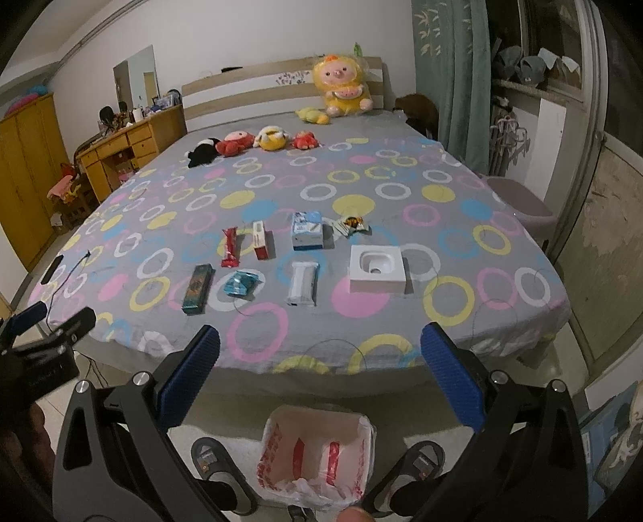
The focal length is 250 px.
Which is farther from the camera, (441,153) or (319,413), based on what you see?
(441,153)

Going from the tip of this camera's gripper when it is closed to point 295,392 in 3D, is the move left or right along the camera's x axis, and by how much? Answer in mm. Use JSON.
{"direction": "left", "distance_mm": 49}

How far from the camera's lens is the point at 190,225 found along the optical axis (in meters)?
0.631

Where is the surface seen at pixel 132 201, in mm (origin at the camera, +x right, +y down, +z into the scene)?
(-850, -253, 855)

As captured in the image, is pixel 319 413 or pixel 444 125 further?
pixel 444 125

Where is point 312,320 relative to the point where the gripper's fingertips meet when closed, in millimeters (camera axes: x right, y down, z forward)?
(-16, 62, 252)

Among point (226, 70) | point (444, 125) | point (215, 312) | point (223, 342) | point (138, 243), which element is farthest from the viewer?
point (226, 70)

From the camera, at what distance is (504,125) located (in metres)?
0.838

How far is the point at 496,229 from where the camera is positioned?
515mm

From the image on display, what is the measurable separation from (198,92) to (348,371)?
237.9cm

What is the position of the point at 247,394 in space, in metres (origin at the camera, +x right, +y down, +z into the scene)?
(-0.142, 0.260, 0.406)

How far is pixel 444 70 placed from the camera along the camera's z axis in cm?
100.9

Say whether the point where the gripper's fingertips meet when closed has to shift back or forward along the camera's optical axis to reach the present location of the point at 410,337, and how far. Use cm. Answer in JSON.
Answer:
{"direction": "forward", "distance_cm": 21.7}

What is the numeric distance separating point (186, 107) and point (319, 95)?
48.13 inches

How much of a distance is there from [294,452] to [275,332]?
455 mm

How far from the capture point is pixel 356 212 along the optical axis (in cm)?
60.6

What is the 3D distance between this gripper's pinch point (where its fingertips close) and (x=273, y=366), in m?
0.261

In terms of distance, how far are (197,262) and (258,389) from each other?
0.302 meters

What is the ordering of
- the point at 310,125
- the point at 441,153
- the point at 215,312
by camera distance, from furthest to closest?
the point at 310,125, the point at 441,153, the point at 215,312

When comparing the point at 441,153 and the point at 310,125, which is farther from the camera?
the point at 310,125

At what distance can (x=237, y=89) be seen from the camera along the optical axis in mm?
1657

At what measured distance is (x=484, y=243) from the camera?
0.483 metres

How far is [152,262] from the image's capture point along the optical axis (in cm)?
51.9

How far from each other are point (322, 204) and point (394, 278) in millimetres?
331

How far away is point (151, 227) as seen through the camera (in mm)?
654

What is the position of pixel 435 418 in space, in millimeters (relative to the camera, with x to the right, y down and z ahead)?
(348, 491, 583)

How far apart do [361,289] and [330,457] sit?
20.56 inches
